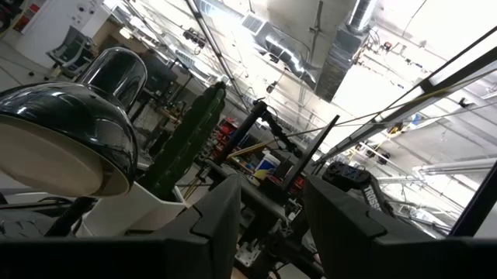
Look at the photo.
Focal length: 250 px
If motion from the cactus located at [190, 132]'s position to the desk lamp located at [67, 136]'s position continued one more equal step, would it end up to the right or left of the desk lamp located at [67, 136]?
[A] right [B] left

B

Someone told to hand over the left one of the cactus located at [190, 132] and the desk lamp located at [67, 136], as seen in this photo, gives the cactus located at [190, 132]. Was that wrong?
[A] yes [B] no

A

